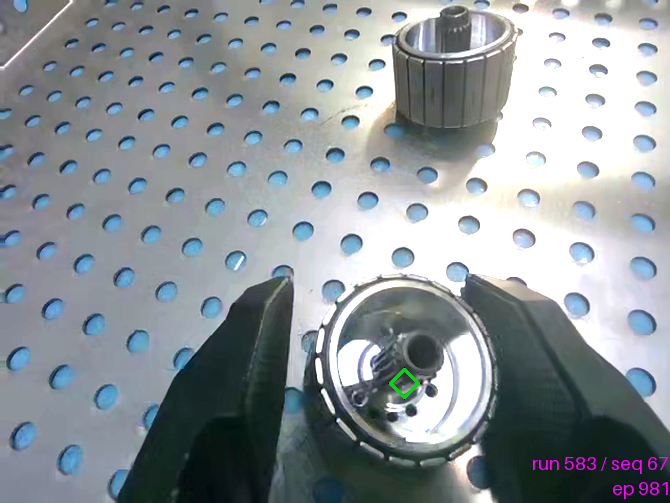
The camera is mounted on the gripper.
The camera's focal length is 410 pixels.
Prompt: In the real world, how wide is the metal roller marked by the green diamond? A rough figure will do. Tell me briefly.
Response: 4 cm wide.

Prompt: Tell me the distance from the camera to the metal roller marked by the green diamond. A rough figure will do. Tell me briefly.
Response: Maybe 8 cm.

